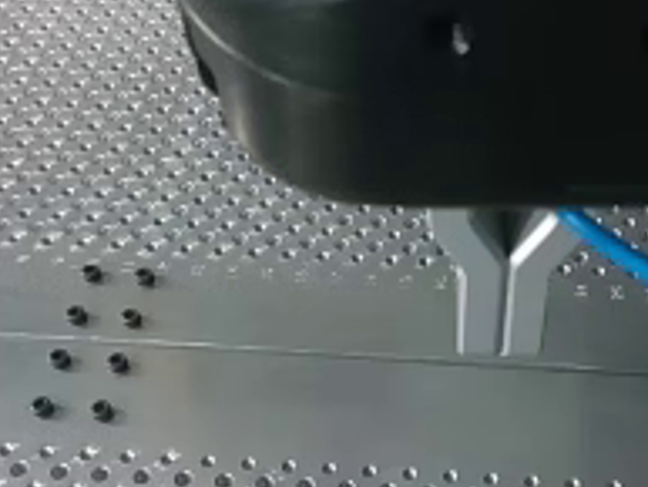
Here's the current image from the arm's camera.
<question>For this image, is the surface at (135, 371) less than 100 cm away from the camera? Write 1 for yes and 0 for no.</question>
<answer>1</answer>
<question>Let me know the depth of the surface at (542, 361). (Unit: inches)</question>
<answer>21.0 in.</answer>
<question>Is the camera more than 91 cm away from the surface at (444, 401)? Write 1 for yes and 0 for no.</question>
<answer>0</answer>
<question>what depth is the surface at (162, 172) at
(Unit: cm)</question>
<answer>64.8 cm.</answer>
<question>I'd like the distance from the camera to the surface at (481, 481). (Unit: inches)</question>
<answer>19.2 in.</answer>
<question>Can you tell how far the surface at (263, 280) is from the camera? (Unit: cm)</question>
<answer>58.4 cm.</answer>
